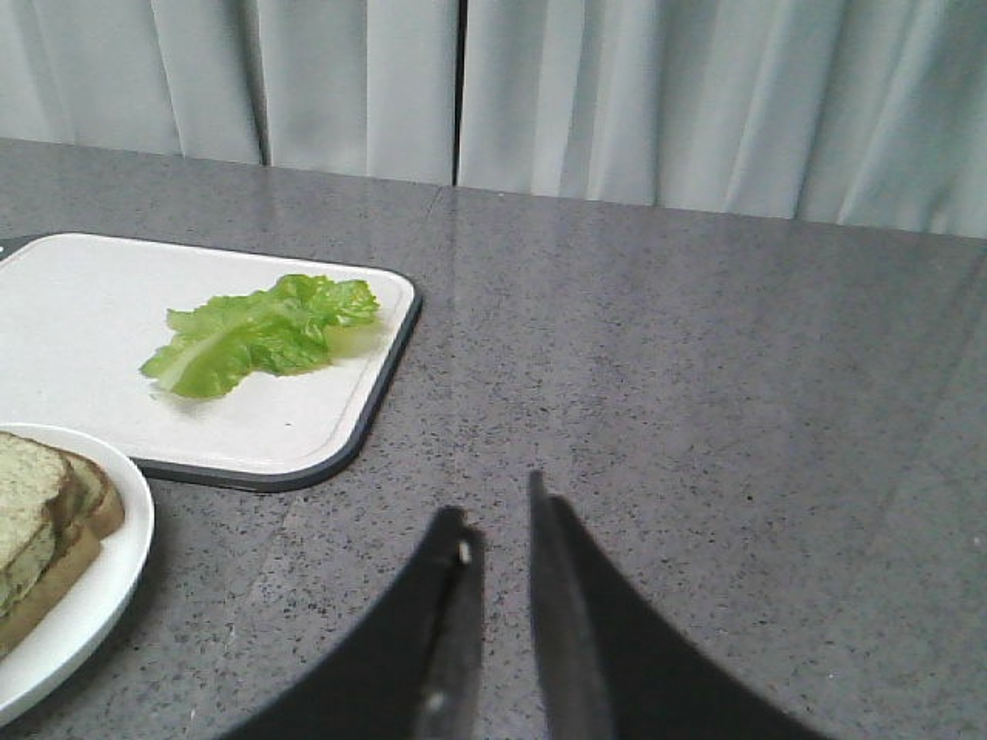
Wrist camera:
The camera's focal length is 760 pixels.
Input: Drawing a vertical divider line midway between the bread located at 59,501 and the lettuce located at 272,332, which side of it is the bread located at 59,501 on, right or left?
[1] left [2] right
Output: [1] left
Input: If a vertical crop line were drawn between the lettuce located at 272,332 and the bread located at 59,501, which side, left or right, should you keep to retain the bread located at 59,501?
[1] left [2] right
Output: [1] left
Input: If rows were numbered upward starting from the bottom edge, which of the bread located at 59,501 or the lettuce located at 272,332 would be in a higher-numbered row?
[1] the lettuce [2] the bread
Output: [1] the lettuce
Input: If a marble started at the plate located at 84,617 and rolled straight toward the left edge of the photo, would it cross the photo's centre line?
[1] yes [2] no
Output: [2] no
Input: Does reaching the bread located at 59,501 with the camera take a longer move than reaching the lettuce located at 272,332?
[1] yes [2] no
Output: [2] no
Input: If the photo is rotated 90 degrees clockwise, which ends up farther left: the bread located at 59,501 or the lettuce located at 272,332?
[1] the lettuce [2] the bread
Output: [2] the bread
